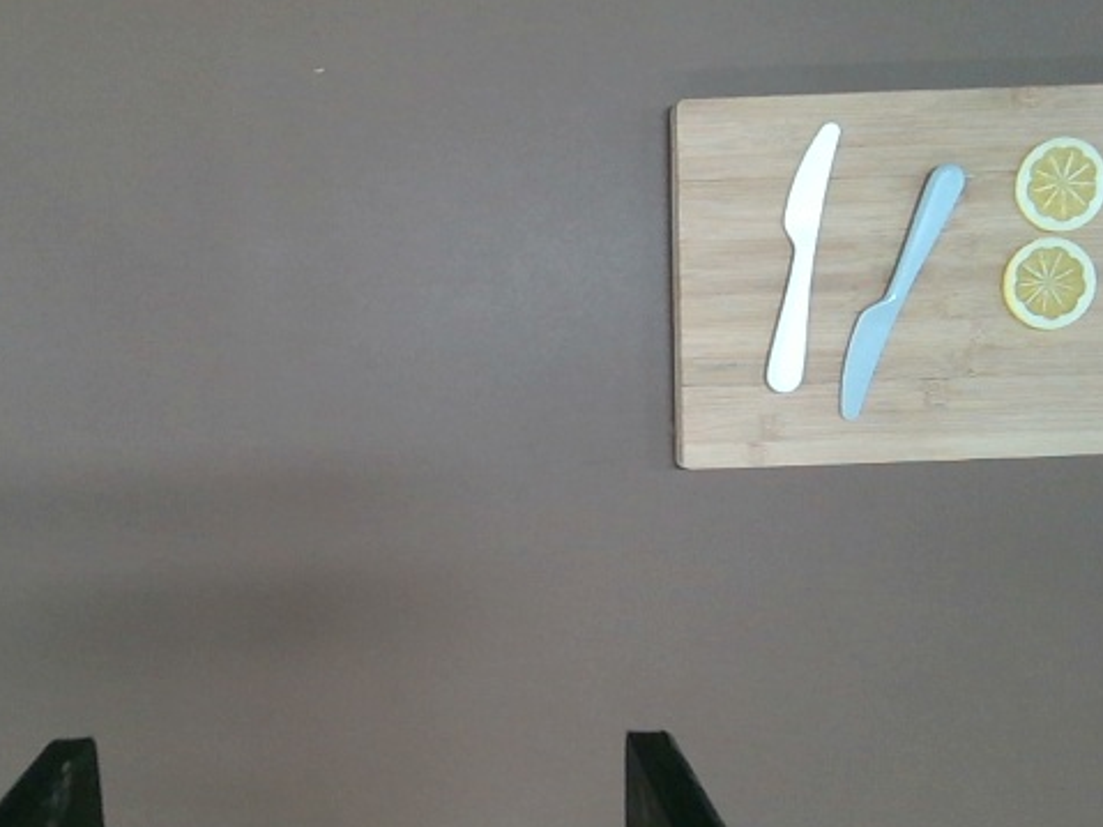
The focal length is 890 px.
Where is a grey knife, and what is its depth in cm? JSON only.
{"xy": [901, 291], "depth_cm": 57.3}
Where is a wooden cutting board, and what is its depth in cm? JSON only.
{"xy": [901, 408], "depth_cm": 58.3}
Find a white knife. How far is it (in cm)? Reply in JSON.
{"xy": [802, 256], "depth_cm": 57.1}
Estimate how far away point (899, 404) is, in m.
0.582
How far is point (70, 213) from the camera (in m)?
0.589
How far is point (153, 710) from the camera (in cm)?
61.5
